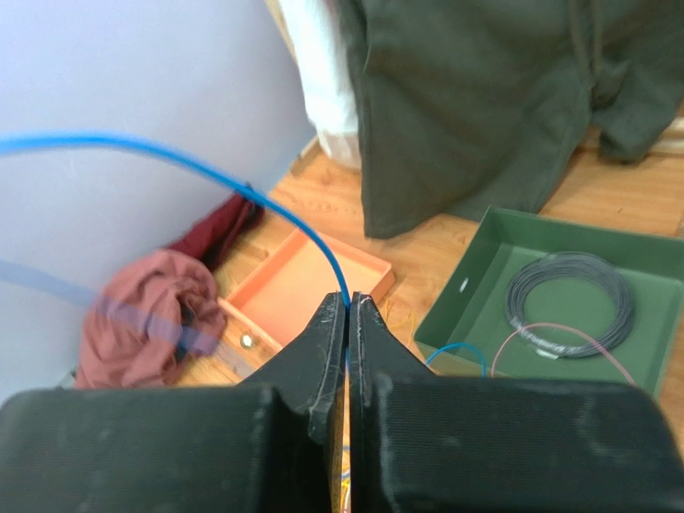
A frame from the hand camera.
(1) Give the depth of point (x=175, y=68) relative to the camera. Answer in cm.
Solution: 72.4
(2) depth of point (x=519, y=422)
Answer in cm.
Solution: 3.2
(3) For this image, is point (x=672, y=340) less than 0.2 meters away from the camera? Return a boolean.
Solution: False
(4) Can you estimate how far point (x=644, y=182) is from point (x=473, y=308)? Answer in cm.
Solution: 25.3
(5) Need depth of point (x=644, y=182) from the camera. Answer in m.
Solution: 0.528
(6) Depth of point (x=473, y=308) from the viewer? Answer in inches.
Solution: 19.9
